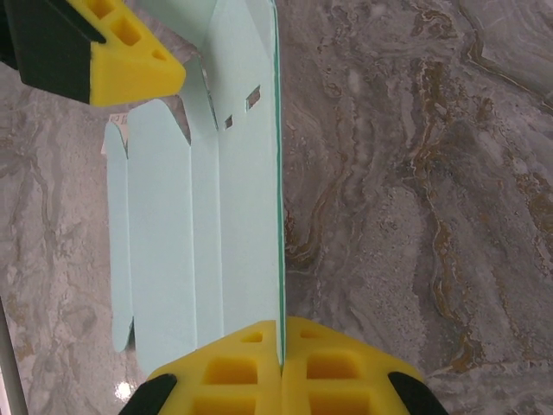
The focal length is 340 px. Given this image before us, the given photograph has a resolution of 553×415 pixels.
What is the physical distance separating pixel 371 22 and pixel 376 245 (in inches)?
10.98

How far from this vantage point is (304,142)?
1.190 feet

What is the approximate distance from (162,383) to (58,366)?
13.30 inches

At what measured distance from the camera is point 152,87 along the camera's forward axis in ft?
0.483

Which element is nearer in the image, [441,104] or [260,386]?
[260,386]

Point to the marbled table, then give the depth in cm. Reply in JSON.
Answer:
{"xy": [415, 173], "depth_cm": 33.2}

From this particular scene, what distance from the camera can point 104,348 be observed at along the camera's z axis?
0.316 m

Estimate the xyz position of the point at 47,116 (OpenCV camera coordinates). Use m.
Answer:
(-0.298, -0.119, 0.433)

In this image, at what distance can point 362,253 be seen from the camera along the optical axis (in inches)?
12.29

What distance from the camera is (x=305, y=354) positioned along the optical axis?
0.233 feet

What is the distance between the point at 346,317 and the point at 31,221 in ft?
1.179

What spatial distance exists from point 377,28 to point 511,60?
5.94 inches

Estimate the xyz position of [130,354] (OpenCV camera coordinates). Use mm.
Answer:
(-136, 136, 310)

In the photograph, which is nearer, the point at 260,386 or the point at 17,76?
the point at 260,386

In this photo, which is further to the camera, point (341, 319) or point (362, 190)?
point (362, 190)

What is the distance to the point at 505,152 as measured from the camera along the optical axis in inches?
12.79

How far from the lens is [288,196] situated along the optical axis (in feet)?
1.129

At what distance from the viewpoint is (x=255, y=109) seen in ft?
0.369

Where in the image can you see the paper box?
(233,216)
